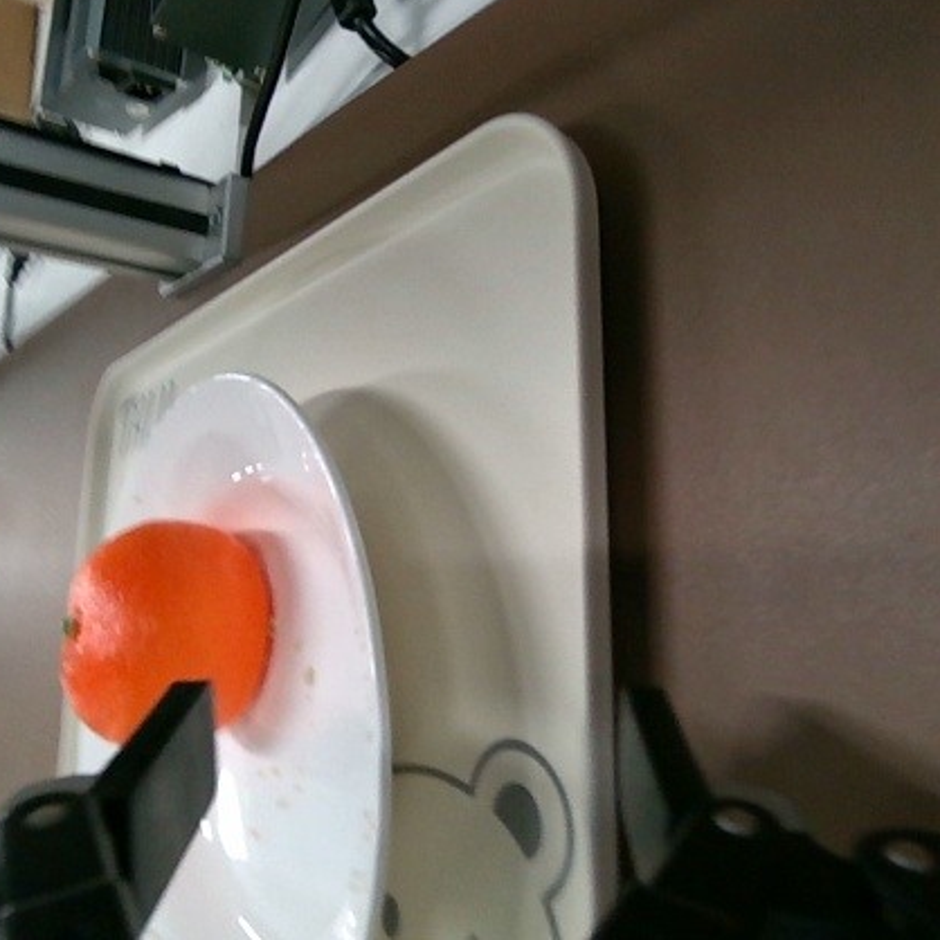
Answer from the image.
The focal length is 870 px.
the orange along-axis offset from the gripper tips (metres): 0.073
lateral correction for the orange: left
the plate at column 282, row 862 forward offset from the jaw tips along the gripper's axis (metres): 0.065
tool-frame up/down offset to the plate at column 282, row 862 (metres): 0.074 down
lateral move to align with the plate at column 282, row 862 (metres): 0.043 left
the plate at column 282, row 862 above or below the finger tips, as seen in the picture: below
